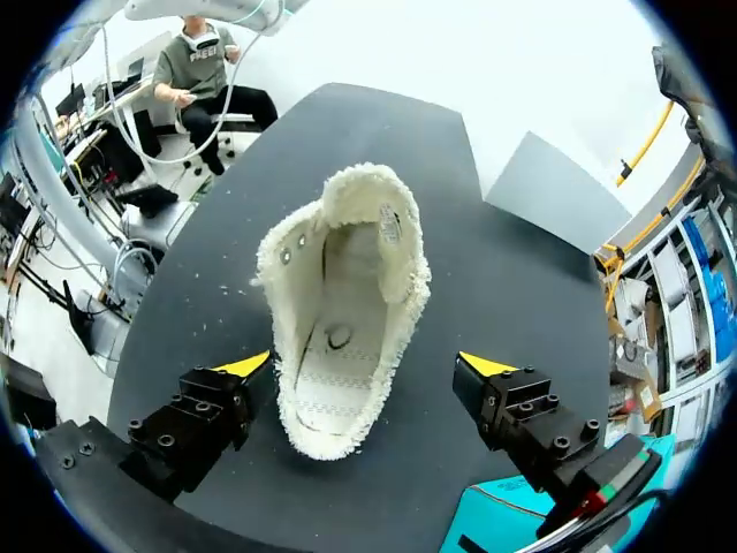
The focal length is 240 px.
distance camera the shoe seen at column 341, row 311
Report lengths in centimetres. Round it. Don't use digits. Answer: twenty-one centimetres
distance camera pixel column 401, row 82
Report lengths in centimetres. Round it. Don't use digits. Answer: one hundred eleven centimetres
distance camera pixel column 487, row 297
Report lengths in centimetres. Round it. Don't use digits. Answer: twenty-five centimetres
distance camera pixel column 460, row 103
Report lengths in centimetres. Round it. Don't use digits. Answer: one hundred thirteen centimetres
